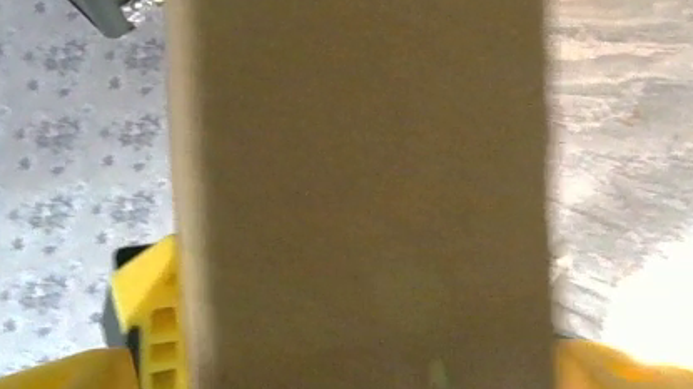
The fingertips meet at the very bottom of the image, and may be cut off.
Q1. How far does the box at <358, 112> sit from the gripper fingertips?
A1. approximately 1.6 in

